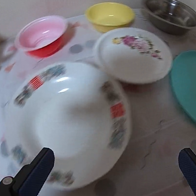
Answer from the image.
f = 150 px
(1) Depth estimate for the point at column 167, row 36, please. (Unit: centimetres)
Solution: Roughly 31.1 cm.
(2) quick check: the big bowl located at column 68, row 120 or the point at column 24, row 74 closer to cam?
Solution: The big bowl located at column 68, row 120.
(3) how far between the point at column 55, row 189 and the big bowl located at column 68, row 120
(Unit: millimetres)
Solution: Roughly 108 mm.
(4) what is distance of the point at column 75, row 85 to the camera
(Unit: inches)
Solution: Roughly 9.4 in.
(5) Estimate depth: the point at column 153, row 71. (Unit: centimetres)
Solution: Roughly 26.2 cm.
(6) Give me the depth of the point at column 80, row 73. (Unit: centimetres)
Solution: Roughly 23.7 cm.
